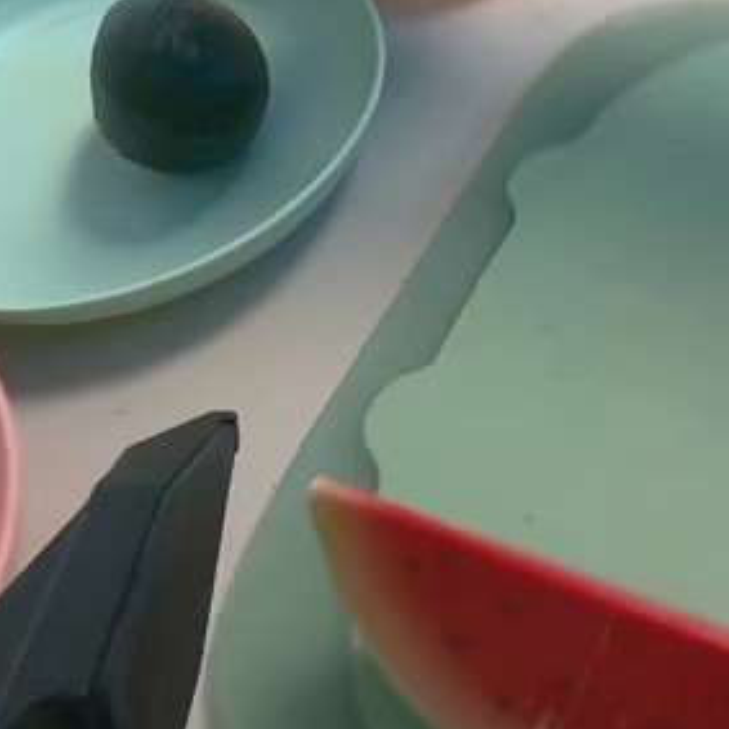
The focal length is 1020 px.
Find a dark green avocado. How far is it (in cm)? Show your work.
Position in the image: (179, 70)
Opposite edges: (91, 78), (269, 78)
Size in the image = 269 - 91 = 178 px
Actual size ~ 5.4 cm
Depth = focal length * actual size / size in the image = 1020 * 5.4 / 178 = 30.9 cm
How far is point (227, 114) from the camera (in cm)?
31.5
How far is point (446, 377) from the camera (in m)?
0.274
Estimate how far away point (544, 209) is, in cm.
30.8
